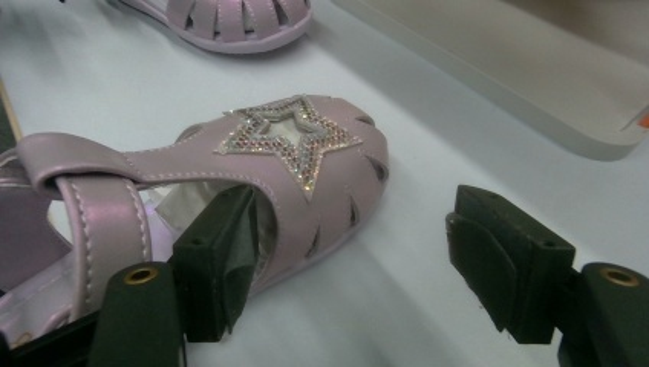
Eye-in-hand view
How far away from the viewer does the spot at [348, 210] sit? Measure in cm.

10.3 centimeters

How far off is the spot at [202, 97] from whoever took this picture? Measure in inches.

7.8 inches

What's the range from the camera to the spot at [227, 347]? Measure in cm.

12.0 centimeters

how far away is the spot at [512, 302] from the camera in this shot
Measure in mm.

73 millimeters

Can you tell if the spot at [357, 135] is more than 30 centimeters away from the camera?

no

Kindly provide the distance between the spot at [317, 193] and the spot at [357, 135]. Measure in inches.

1.0 inches

